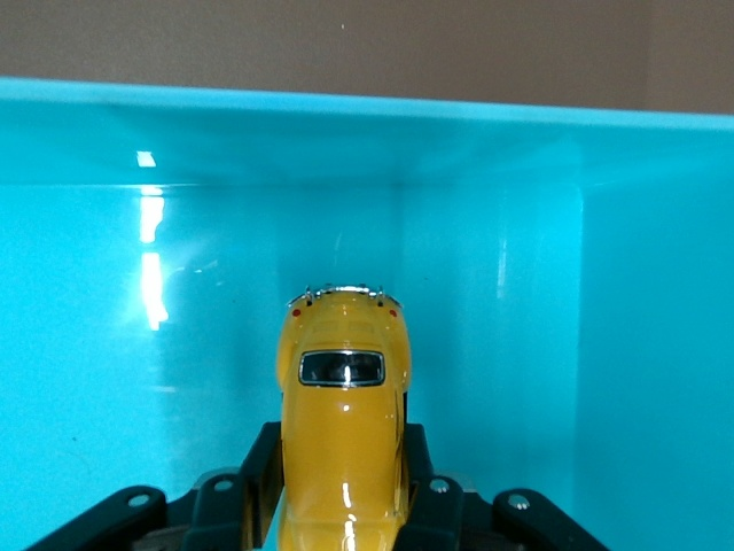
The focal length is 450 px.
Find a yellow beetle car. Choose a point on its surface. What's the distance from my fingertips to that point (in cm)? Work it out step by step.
Where the fingertips would meet: pixel (342, 448), depth ≈ 16.4 cm
Yellow beetle car: pixel (342, 367), depth ≈ 13.5 cm
Ahead = object depth - fingertip depth = 13.5 - 16.4 = -2.9 cm
Right of the fingertips ≈ 0.2 cm
Down from the fingertips ≈ -3.6 cm
Total distance = sqrt(ahead^2 + right^2 + down^2) = sqrt((-2.9)^2 + 0.2^2 + (-3.6)^2) = 4.6 cm
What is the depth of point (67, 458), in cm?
18.0
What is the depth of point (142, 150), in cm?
12.7
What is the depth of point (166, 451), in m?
0.191
